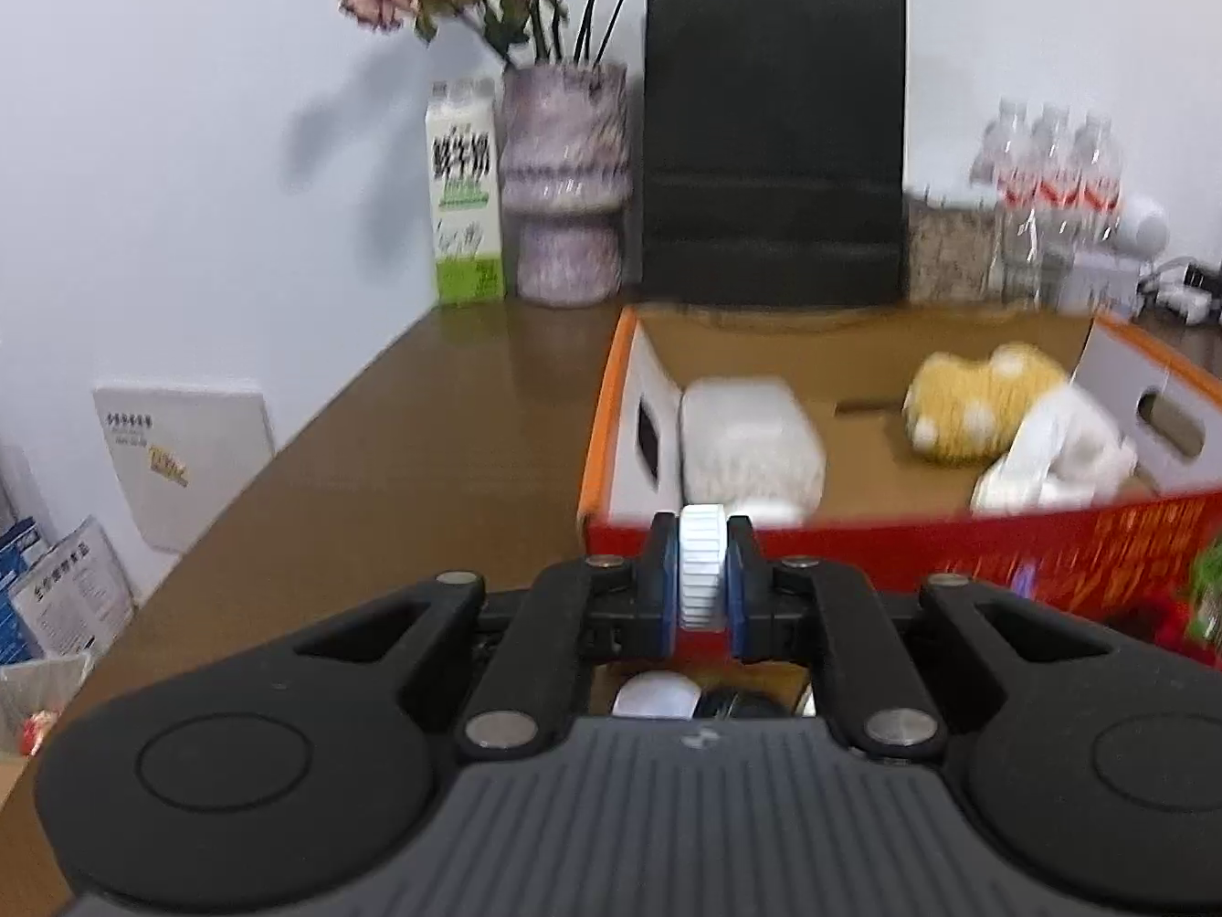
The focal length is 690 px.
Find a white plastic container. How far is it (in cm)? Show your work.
Position in the image: (751, 441)
Edges: (681, 452), (824, 452)
Size in pixels = 824 - 681 = 143 px
Actual size: about 6.9 cm
Distance from the camera = focal length * actual size / size in pixels = 690 * 6.9 / 143 = 33.3 cm
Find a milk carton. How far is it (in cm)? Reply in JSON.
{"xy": [468, 208], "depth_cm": 66.1}
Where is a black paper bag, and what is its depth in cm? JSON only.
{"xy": [774, 144], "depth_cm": 63.1}
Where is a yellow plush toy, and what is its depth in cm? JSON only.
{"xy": [984, 414], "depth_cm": 35.8}
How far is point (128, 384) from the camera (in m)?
0.830
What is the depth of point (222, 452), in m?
0.869
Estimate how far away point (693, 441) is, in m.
0.331
